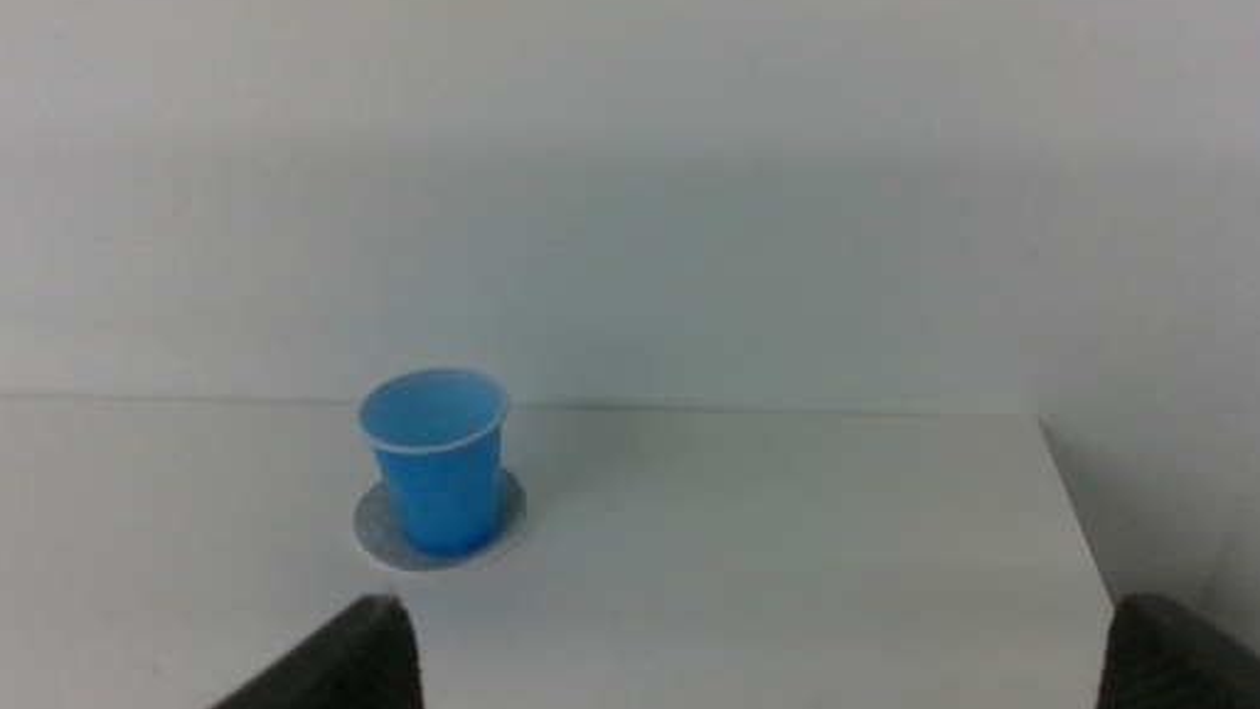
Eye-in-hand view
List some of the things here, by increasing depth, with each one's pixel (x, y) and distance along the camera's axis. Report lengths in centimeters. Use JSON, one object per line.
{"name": "blue plastic cup", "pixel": [436, 434], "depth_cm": 56.6}
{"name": "gray round coaster", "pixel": [377, 530], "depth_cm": 59.7}

